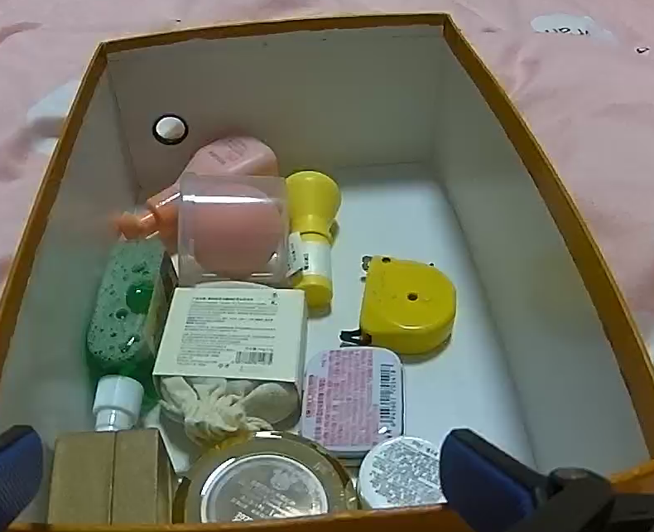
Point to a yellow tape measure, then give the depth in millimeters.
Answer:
[407,312], 317 millimeters

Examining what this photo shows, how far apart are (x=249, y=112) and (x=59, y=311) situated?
0.645 ft

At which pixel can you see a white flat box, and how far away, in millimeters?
(233, 337), 292 millimeters

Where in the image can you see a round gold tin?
(266,486)

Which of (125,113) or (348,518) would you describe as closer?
(348,518)

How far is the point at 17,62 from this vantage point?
1.441 ft

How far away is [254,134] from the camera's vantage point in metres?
0.404

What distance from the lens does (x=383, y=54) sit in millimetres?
372

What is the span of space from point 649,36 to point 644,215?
0.540 meters

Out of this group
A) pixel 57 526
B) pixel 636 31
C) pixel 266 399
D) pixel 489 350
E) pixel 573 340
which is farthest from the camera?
pixel 636 31

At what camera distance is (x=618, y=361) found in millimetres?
197

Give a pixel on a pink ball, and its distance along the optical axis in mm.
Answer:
[233, 229], 322 mm

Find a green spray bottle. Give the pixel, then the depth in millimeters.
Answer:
(126, 312), 283 millimeters

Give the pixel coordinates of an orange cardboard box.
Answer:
(569, 192)

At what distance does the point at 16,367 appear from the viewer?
203mm

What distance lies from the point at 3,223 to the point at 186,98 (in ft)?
0.463

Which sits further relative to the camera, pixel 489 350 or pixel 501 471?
pixel 489 350

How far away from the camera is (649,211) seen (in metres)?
0.304

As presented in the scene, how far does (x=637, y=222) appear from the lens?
0.988 feet

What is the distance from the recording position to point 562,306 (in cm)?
24.3

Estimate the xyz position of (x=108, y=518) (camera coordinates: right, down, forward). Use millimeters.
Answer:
(-77, 92, 201)

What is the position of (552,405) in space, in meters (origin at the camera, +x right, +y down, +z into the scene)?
(0.100, 0.059, 0.255)

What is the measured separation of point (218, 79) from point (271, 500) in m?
0.254
